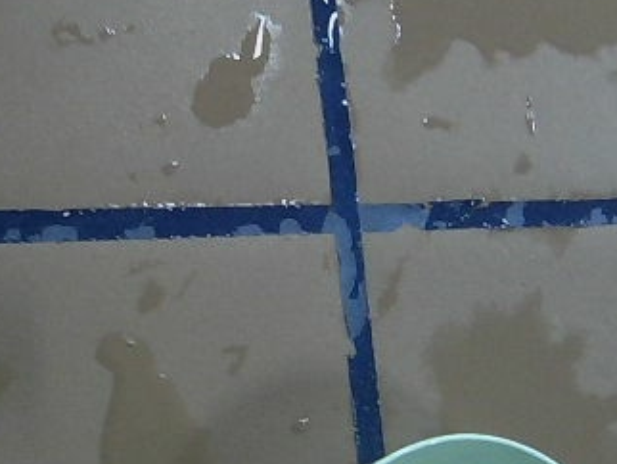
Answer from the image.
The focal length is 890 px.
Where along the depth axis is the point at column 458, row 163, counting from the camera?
roughly 324 millimeters
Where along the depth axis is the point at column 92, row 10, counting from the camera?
roughly 281 millimeters
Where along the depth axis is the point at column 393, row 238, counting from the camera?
roughly 309 millimeters
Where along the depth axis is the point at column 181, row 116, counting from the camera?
roughly 286 millimeters
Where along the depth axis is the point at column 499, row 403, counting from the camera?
roughly 315 millimeters
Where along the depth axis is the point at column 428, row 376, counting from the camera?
roughly 306 millimeters
